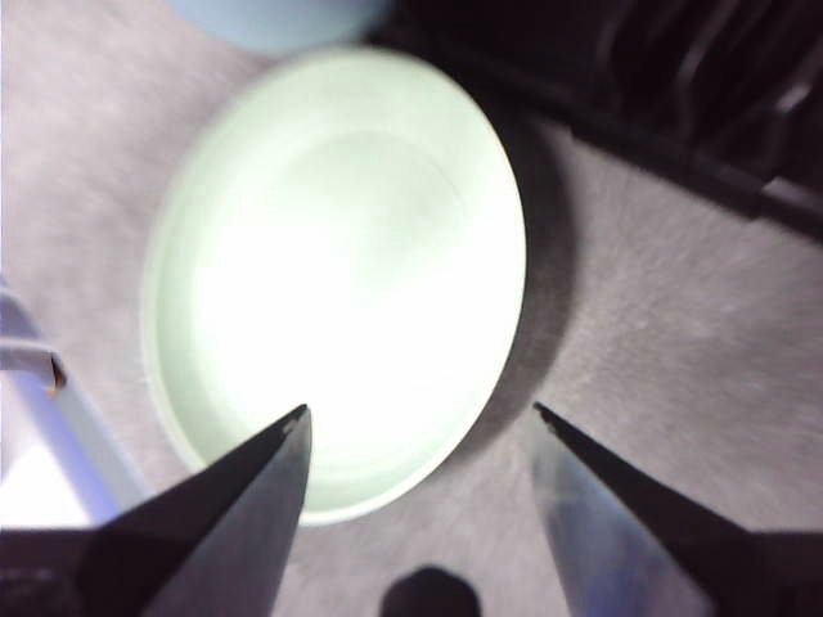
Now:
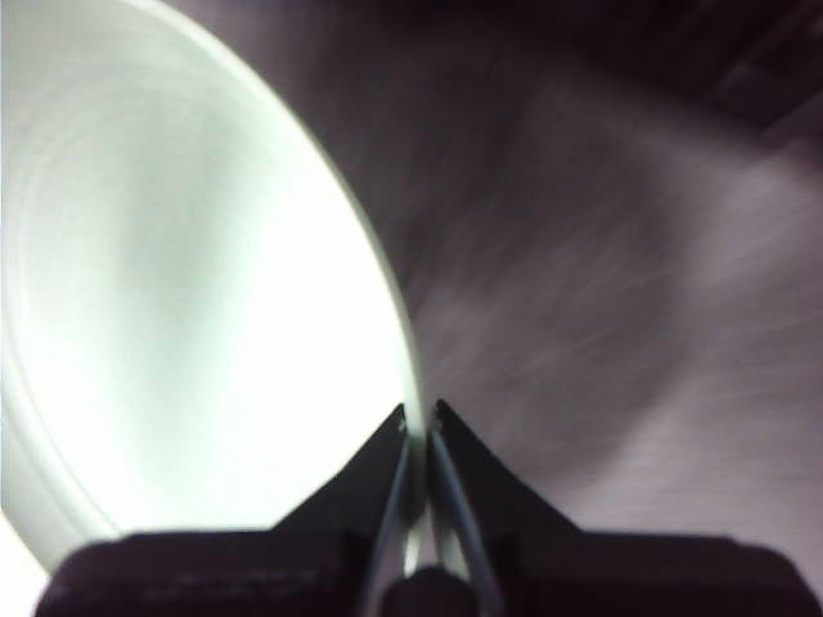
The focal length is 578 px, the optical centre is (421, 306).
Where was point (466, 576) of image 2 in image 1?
on the gripper
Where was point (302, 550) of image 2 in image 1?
on the gripper
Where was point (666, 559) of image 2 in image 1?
on the gripper
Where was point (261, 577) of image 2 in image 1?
on the gripper
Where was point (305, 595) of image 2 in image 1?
on the gripper
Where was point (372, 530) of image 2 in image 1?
on the gripper
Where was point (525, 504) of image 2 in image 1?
on the gripper
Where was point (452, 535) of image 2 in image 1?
on the gripper
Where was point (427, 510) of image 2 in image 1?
on the gripper
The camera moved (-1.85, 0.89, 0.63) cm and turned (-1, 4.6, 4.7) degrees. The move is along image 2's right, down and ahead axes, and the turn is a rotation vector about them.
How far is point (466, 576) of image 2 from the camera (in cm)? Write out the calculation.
In image 1: it moves with the camera, so can't triangulate
Depth by eye ≈ 8.3 cm
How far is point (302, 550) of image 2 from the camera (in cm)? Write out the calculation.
In image 1: it moves with the camera, so can't triangulate
Depth by eye ≈ 5.6 cm
